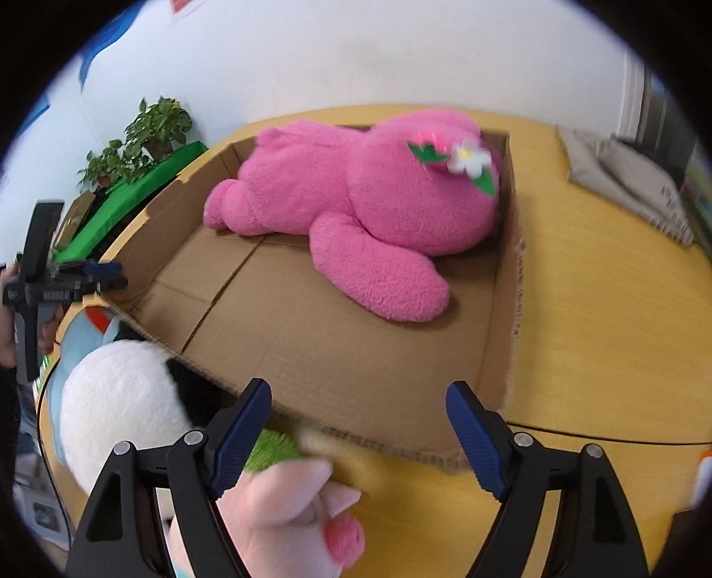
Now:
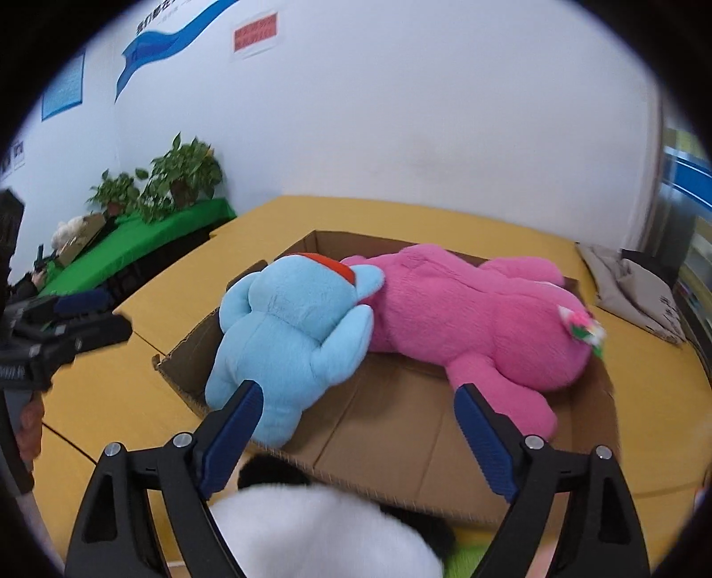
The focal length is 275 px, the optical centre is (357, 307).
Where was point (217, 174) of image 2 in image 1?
[185, 122]
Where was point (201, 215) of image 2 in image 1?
[178, 161]
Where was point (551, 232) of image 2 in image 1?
[526, 116]
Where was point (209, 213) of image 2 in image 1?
[186, 157]
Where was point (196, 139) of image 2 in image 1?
[161, 97]
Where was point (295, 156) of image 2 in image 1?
[250, 86]
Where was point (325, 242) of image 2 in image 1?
[243, 152]
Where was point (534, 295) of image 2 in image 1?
[387, 133]
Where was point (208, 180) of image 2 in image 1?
[178, 130]
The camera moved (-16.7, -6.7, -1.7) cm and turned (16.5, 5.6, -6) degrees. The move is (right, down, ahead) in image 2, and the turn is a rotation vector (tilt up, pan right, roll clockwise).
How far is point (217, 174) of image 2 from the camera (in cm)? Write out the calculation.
In image 1: (185, 122)
Lens distortion: too large to triangulate
Depth ≈ 100.0 cm
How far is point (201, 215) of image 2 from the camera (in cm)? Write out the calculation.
In image 1: (178, 161)
Lens distortion: too large to triangulate
Depth ≈ 103.3 cm
